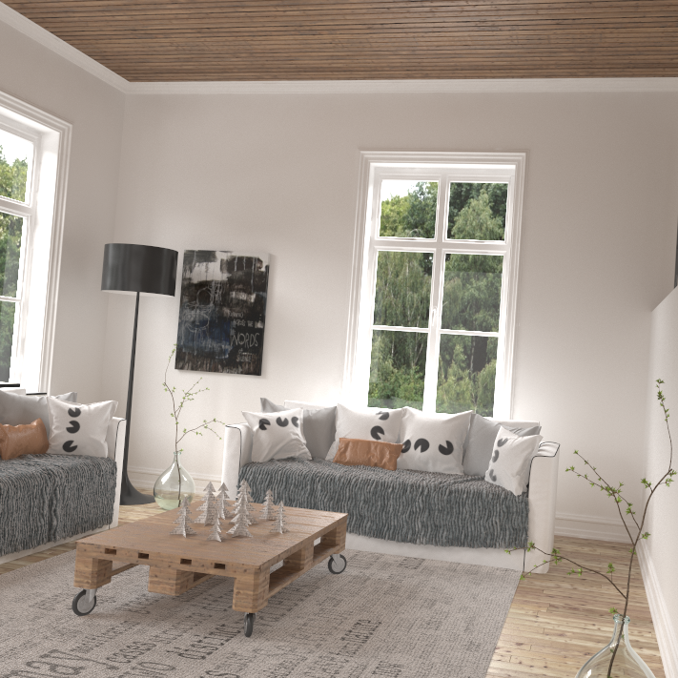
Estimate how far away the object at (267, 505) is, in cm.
403.6
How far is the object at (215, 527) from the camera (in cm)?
354.2
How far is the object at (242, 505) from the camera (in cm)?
390.2
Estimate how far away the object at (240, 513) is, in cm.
365.7
